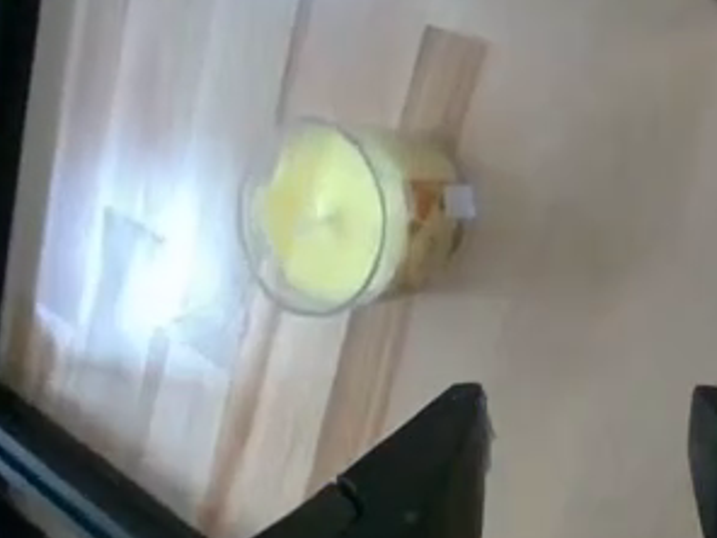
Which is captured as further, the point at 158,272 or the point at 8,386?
the point at 8,386

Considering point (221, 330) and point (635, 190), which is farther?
point (221, 330)

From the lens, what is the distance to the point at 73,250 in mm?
353

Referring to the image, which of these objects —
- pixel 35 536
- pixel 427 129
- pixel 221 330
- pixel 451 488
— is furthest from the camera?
pixel 35 536

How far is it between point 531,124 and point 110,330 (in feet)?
0.677

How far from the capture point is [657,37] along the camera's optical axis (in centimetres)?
18.8

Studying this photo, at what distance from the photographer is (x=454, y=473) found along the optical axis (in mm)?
80

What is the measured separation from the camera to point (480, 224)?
226 millimetres

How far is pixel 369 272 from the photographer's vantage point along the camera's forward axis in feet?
0.662

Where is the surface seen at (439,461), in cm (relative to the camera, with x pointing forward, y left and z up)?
(8.0, -0.8, -2.0)

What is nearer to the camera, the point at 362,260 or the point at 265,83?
the point at 362,260

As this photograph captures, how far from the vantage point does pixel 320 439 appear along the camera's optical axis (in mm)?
276

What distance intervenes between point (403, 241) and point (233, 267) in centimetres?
10.8

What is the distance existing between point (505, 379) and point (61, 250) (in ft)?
0.705

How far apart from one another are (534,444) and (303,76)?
13.9cm

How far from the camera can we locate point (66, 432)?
0.368m

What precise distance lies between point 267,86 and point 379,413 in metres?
0.115

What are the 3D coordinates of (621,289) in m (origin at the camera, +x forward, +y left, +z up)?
(0.200, -0.070, -0.005)

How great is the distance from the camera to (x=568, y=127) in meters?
0.206

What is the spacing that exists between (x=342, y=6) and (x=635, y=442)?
159mm

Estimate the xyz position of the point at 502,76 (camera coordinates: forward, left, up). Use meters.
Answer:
(0.217, -0.041, 0.054)

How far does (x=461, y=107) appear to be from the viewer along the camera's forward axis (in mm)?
227

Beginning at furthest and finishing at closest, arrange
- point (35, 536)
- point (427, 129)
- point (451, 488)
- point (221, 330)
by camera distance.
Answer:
point (35, 536)
point (221, 330)
point (427, 129)
point (451, 488)
